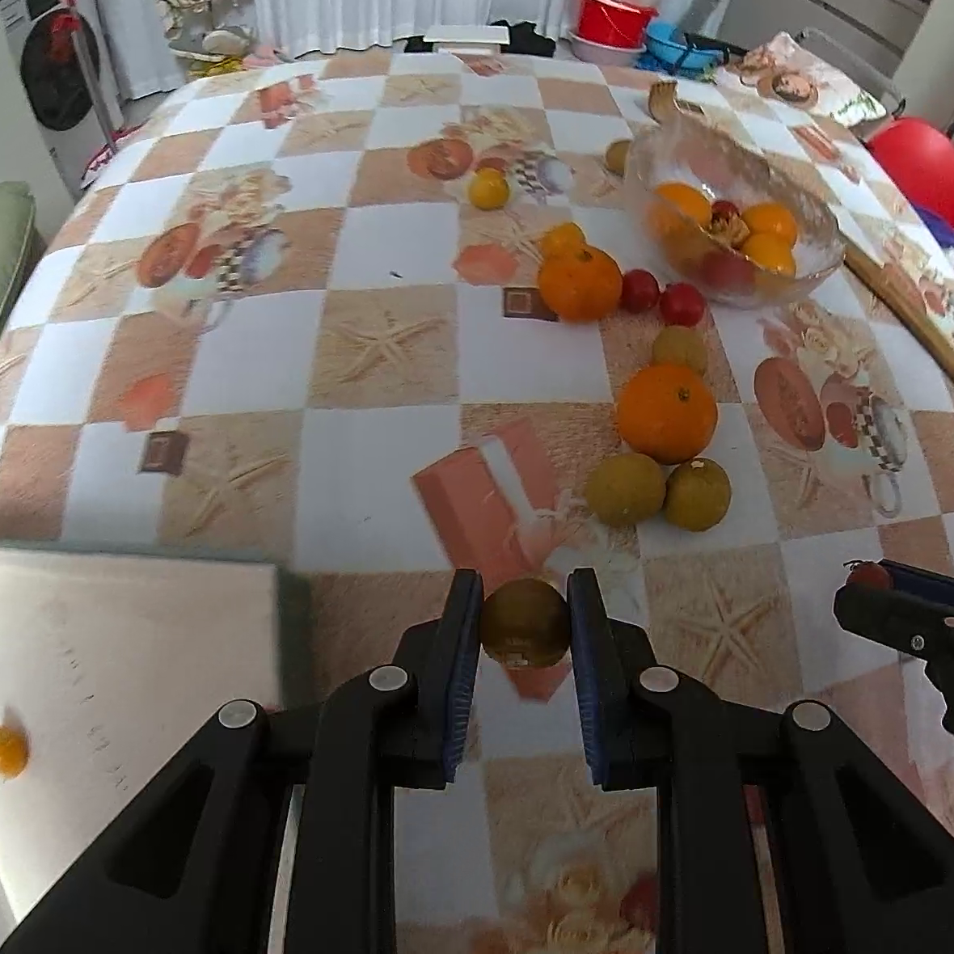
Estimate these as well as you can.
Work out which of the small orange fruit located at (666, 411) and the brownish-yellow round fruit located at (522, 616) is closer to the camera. the brownish-yellow round fruit
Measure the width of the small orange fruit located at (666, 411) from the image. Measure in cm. 3.8 cm
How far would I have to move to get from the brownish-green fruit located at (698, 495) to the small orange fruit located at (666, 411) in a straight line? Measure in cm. 3.2 cm
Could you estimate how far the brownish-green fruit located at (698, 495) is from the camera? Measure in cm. 17.0 cm
